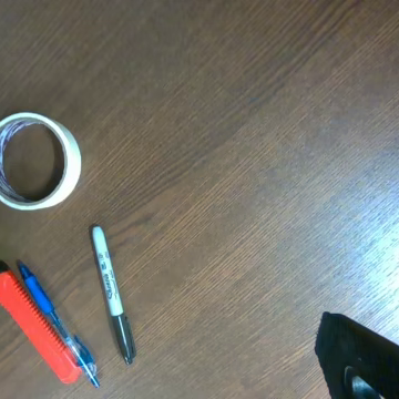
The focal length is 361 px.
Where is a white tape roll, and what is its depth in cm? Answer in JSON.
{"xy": [30, 158], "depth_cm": 36.0}
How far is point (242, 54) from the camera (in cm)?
32.4
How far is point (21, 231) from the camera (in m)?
0.366
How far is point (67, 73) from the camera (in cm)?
35.0
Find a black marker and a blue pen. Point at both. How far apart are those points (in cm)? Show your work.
Black marker: pixel (111, 291), depth ~ 34.3 cm
Blue pen: pixel (55, 322), depth ~ 35.8 cm
Gap in the image plane ~ 6.7 cm
Depth gap = 35.8 - 34.3 = 1.5 cm
Distance = sqrt(gap in the image plane**2 + depth gap**2) = sqrt(6.7**2 + 1.5**2) = 6.9 cm
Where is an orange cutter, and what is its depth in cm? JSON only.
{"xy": [26, 325], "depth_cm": 35.8}
